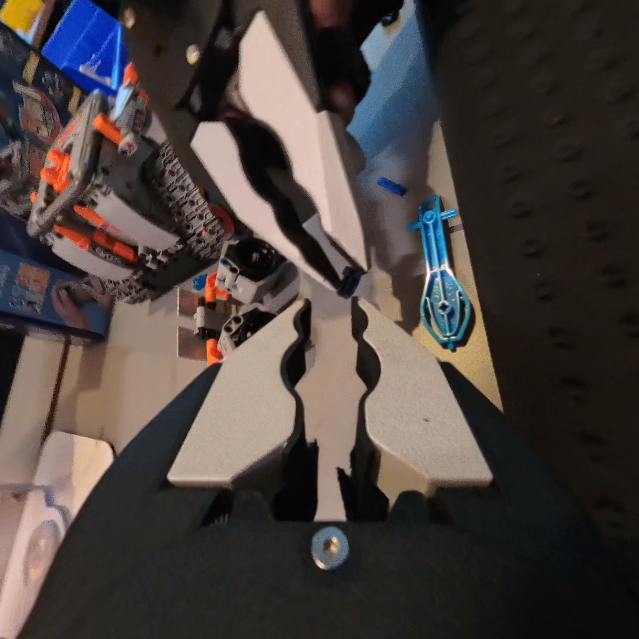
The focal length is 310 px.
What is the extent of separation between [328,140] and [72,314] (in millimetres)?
369

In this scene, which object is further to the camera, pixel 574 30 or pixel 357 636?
pixel 574 30

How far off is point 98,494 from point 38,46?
2655 mm

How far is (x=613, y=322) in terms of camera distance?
0.116 m

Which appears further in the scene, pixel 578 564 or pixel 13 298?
pixel 13 298

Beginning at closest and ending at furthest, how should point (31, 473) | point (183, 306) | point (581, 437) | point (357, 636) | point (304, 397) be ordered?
point (357, 636) < point (581, 437) < point (304, 397) < point (183, 306) < point (31, 473)

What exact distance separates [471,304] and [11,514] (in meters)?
0.573

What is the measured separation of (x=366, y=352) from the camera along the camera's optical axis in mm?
101

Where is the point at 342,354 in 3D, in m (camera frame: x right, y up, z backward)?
(0.016, -0.023, -0.201)

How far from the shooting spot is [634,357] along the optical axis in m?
0.109

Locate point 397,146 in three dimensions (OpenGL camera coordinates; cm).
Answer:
(5.7, 12.4, -22.6)

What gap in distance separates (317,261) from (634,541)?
0.159 metres

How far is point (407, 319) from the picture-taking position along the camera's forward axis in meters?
0.183

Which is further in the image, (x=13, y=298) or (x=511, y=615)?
(x=13, y=298)

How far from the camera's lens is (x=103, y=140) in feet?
0.755

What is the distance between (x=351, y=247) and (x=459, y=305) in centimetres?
6.8

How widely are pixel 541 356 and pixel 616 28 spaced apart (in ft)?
0.536

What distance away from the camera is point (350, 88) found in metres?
0.140

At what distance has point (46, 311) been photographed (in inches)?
13.35

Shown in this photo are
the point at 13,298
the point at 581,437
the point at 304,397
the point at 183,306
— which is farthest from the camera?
the point at 13,298

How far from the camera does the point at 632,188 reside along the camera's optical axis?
0.411 feet

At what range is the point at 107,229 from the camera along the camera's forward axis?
26.3 centimetres

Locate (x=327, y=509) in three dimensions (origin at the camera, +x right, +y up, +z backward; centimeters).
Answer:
(0.5, -11.1, -17.6)
